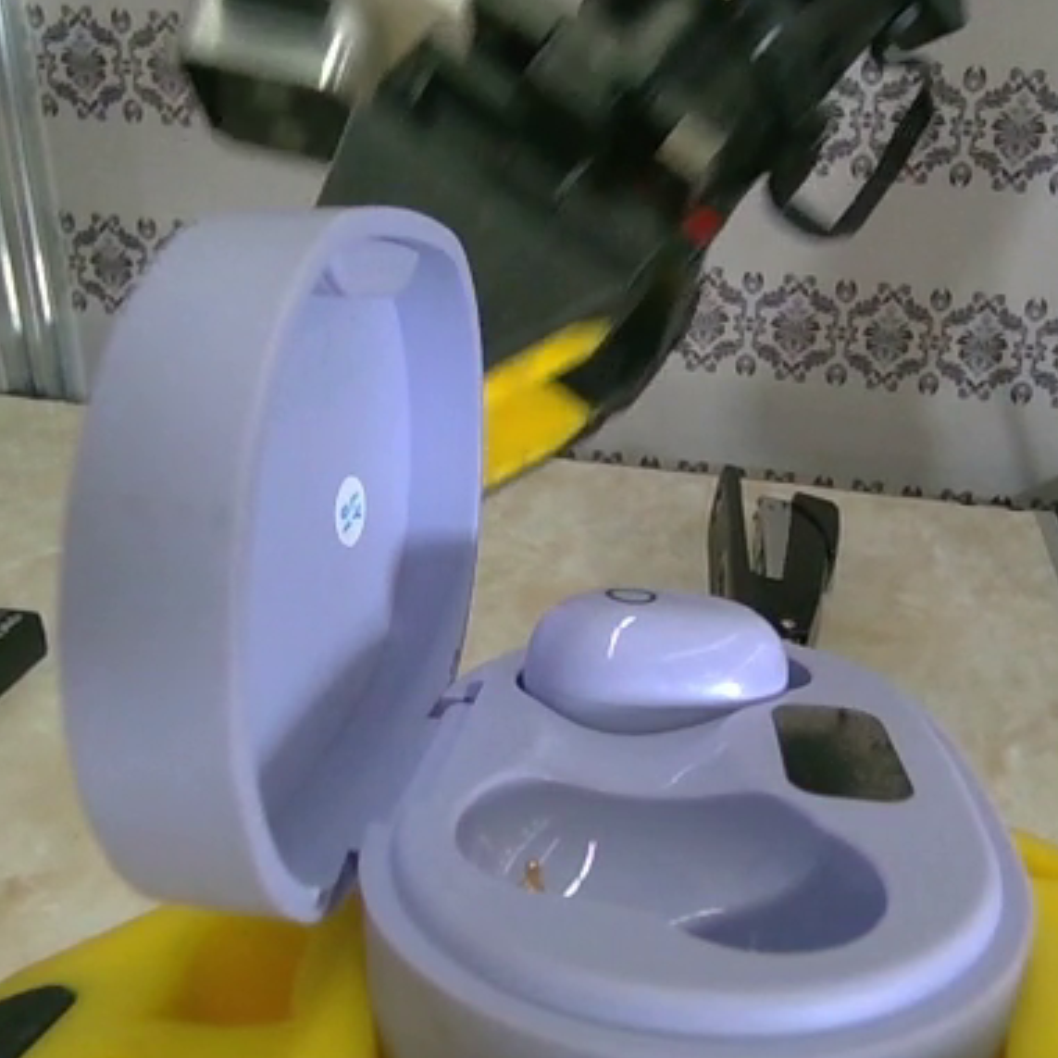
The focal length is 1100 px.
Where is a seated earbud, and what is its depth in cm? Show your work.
Position in the image: (653, 653)
Opposite edges: (526, 660), (787, 660)
Span in the image = 787 - 526 = 261 px
Physical span: about 2.0 cm
Depth = focal length * physical span / span in the image = 1100 * 2.0 / 261 = 8.4 cm
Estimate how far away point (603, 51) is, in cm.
20.3
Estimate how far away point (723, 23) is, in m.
0.230
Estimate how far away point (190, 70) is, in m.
0.247
